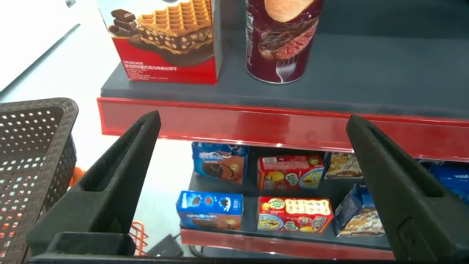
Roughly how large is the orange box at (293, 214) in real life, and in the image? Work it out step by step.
Actual span ≈ 14.3 cm
Edge pixels: (259, 213), (333, 216)
Span in pixels = sqrt((333 - 259)^2 + (216 - 213)^2) = 74 px
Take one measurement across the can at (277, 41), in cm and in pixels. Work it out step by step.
Actual span ≈ 6.0 cm
Edge pixels: (246, 41), (312, 41)
Span in pixels = 312 - 246 = 66 px
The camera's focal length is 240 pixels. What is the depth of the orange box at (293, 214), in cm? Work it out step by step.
Depth = focal length * actual span / span in pixels = 240 * 14.3 / 74 = 46.4 cm
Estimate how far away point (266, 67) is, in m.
0.232
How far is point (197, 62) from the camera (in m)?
0.228
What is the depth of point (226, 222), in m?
0.492
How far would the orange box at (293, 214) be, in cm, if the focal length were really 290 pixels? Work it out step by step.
Depth = focal length * actual span / span in pixels = 290 * 14.3 / 74 = 56.0 cm
